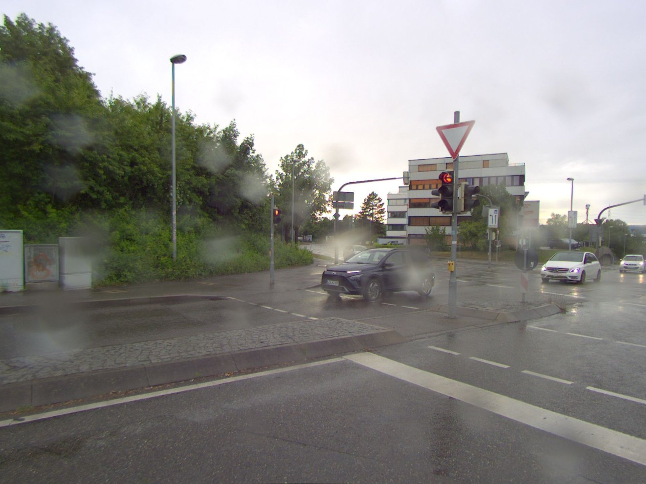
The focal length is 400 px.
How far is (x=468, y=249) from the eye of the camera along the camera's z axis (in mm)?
59577

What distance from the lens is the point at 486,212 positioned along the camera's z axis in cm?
3255

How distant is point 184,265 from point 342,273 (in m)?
6.72

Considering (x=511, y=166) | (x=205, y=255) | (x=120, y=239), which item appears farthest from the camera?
(x=511, y=166)

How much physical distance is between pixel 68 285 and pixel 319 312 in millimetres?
7453

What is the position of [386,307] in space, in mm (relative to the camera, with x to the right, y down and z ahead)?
(1523, 1505, 9591)

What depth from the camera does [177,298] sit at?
1042 cm

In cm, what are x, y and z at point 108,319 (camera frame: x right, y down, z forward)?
(-680, 235, 1224)

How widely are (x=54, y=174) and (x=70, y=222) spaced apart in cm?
171

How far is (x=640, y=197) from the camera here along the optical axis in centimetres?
3645

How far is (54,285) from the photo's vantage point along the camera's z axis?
10.6 meters

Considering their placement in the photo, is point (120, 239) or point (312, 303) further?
point (120, 239)

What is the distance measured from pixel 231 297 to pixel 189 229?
9.16 m

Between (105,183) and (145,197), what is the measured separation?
2945mm

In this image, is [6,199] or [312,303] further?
[6,199]

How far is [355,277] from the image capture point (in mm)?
11833

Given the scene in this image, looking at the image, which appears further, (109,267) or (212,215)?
(212,215)

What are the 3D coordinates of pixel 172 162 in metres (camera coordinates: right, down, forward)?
(-7.06, -3.57, 18.33)

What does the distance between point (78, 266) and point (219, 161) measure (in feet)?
40.1

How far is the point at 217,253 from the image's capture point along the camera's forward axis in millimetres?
17636

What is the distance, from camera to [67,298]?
8.78 meters

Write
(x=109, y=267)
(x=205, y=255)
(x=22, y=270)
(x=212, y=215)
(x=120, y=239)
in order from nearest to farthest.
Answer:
1. (x=22, y=270)
2. (x=109, y=267)
3. (x=120, y=239)
4. (x=205, y=255)
5. (x=212, y=215)

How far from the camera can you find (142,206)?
18491 mm
